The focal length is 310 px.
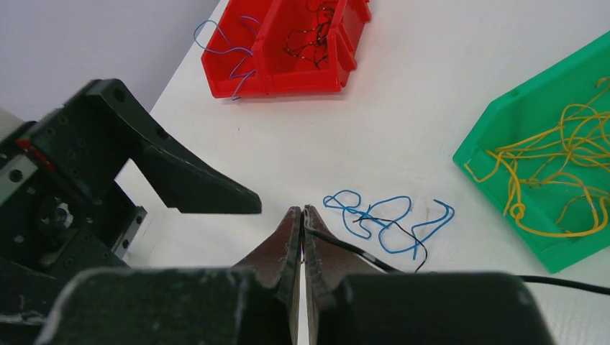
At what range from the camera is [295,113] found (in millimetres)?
458

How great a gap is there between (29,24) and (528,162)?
2.519 feet

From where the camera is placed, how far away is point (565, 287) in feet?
0.780

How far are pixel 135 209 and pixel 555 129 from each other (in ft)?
1.171

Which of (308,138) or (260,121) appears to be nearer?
(308,138)

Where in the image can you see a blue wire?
(229, 50)

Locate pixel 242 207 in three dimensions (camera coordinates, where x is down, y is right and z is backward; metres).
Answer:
(0.023, -0.046, -0.226)

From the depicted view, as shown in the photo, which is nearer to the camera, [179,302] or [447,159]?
[179,302]

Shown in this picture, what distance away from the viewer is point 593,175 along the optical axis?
0.256 metres

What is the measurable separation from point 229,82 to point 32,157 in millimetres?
367

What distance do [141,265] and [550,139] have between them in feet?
1.796

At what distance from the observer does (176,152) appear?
0.205 m

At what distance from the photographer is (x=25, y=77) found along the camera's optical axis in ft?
1.788

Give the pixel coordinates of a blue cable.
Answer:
(383, 222)

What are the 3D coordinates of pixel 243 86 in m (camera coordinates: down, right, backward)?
(-0.138, -0.096, -0.481)

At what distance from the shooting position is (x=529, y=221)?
0.230m

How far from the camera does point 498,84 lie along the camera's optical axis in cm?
33.1

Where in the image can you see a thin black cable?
(411, 235)

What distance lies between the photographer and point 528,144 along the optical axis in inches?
11.28

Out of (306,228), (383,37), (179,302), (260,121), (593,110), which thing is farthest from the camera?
(260,121)
